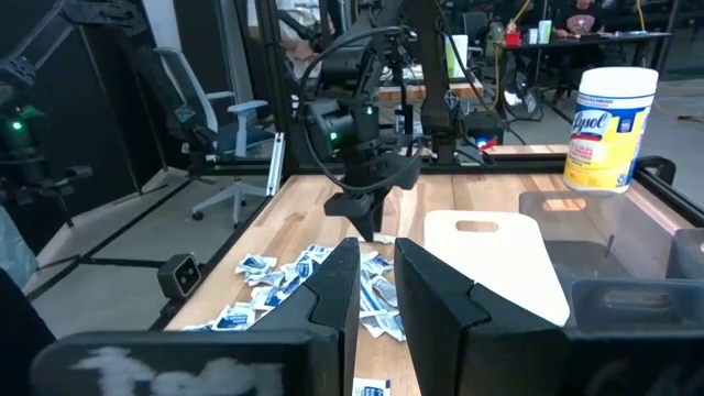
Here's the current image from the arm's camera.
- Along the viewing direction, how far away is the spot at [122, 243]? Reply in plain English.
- The spot at [122, 243] has a depth from the camera of 2.23 meters.
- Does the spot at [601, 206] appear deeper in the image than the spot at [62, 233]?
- no
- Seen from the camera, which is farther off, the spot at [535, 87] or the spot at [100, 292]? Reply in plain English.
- In terms of distance to the camera, between the spot at [535, 87] and the spot at [100, 292] the larger belongs to the spot at [535, 87].
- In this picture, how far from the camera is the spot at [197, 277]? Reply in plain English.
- The z-distance from the camera to the spot at [197, 277] is 0.50 meters.
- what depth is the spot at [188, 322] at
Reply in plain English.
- The camera sees the spot at [188, 322] at a depth of 0.44 meters.
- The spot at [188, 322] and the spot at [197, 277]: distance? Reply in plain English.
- The Euclidean distance from the spot at [188, 322] to the spot at [197, 277] measures 0.08 meters.
